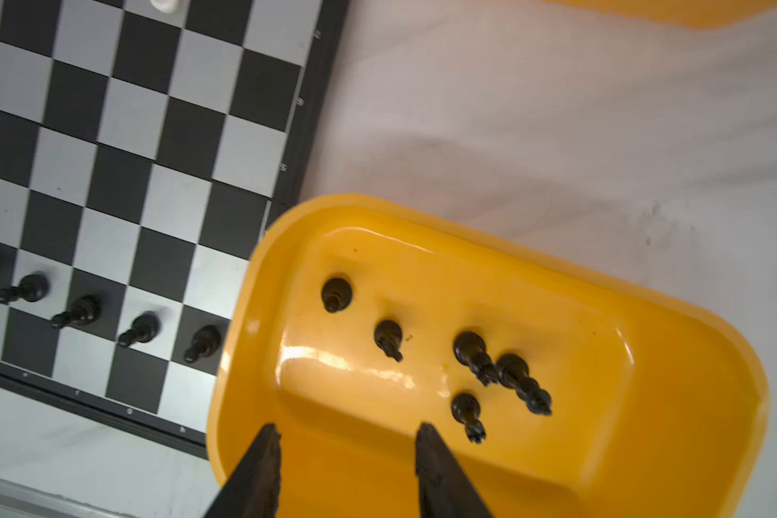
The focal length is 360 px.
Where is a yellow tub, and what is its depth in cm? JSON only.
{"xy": [611, 485], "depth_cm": 21.6}
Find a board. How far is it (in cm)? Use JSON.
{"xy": [86, 134], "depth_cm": 21.0}
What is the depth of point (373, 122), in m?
0.220
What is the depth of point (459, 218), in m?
0.222
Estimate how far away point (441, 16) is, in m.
0.212
